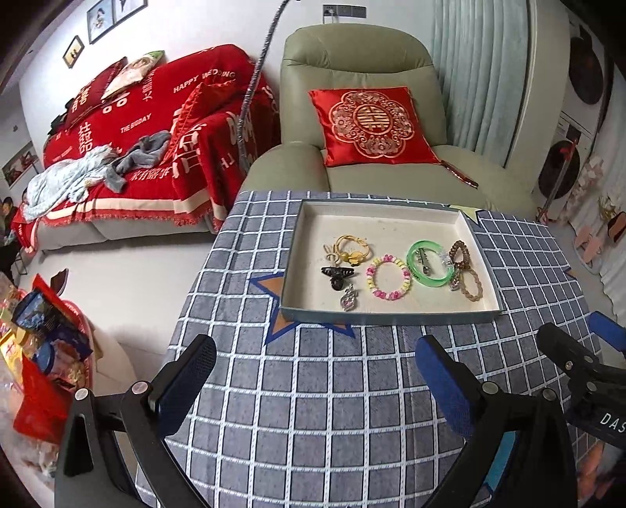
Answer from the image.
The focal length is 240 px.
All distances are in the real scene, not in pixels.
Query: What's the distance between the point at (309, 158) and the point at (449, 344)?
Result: 68.9 cm.
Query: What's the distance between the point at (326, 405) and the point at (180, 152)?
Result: 84.6 cm.
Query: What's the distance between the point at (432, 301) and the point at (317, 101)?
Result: 84.8 cm.
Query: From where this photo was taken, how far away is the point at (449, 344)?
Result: 25.8 cm.
